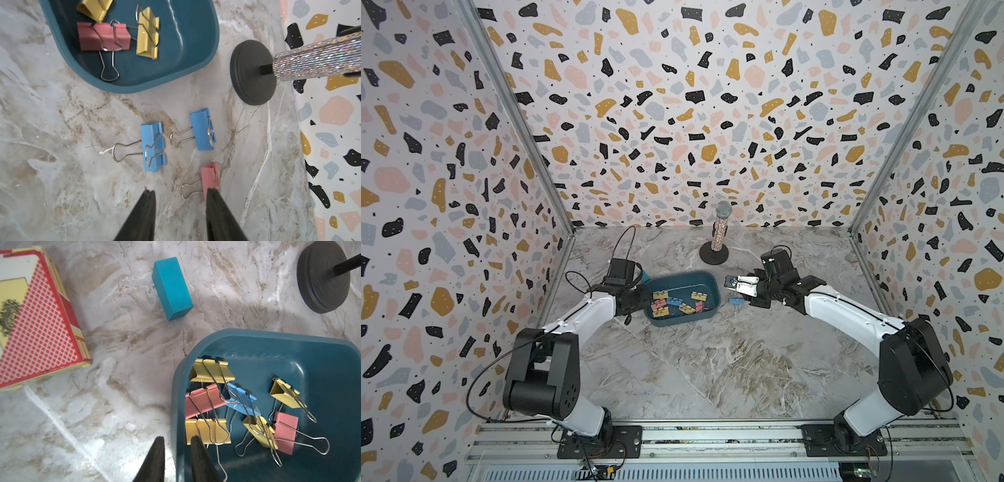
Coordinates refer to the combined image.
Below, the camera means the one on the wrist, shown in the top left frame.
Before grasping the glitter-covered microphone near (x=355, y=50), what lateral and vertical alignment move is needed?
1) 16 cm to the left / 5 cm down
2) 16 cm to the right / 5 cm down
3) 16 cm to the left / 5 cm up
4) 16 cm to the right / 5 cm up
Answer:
4
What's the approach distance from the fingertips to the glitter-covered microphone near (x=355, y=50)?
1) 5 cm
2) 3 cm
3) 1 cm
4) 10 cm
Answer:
4
